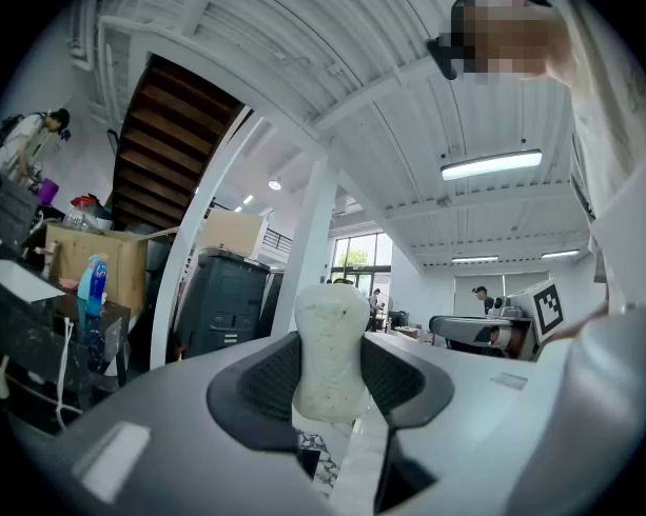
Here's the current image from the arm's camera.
Which is closer: the spot at (203, 137), the spot at (422, 317)?
the spot at (203, 137)
distance from camera to the spot at (400, 303)? I need it in metres.
~5.21 m
What's the distance from my viewpoint to the spot at (426, 178)? I need it in metres.
~1.80 m
What's the distance to the spot at (454, 309) from the camera position? I need it in metres.
~4.12 m
Where along the depth axis is the spot at (366, 273), counting from the camera? I need it in metres.
~6.65 m
